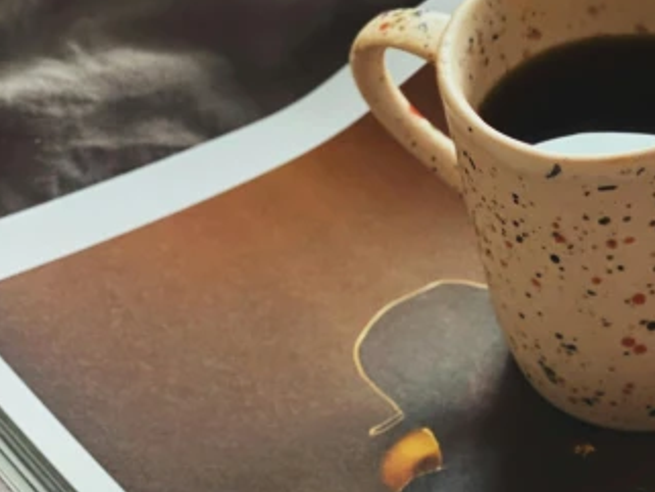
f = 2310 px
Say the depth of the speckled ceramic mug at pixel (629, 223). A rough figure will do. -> approximately 500 millimeters
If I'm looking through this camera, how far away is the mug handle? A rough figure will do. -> approximately 564 millimeters
